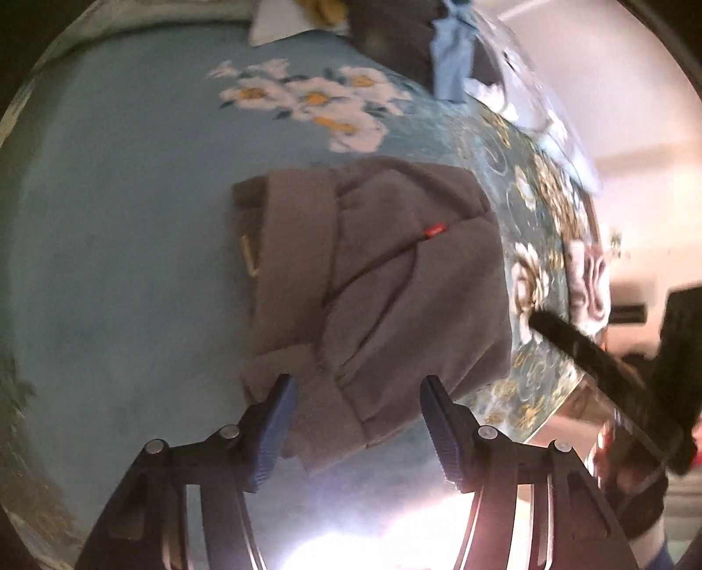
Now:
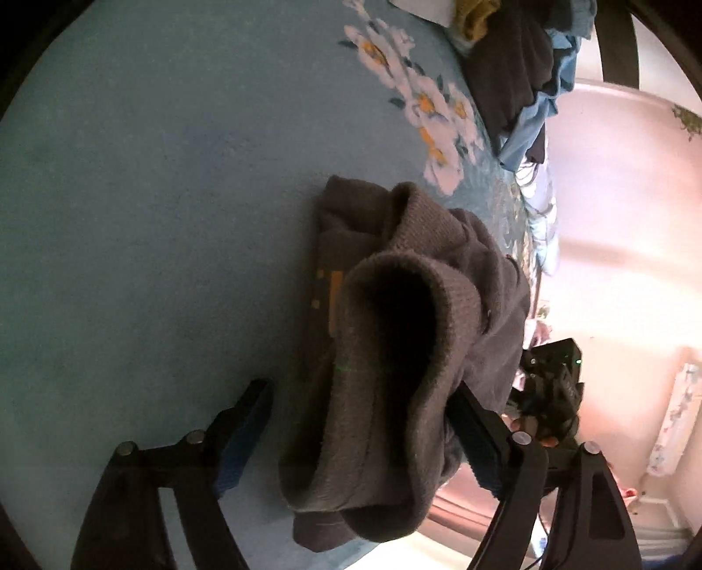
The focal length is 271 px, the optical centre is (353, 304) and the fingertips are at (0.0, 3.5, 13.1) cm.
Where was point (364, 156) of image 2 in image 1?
[263, 164]
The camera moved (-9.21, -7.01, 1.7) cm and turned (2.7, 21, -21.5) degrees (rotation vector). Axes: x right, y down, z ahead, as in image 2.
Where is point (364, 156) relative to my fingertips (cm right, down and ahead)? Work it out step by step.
Same point in image 1: (263, 164)
Lens distortion: too large to triangulate
Estimated depth ≈ 13.6 cm
Right of the camera ≈ 0.6 cm
Down from the camera ≈ -8.4 cm
From the fingertips = (right, down, depth) − fingertips = (0.6, -8.4, 13.6) − (0.0, 3.5, 13.1) = (0.6, -11.9, 0.5) cm
Is that point where the fingertips would close? no
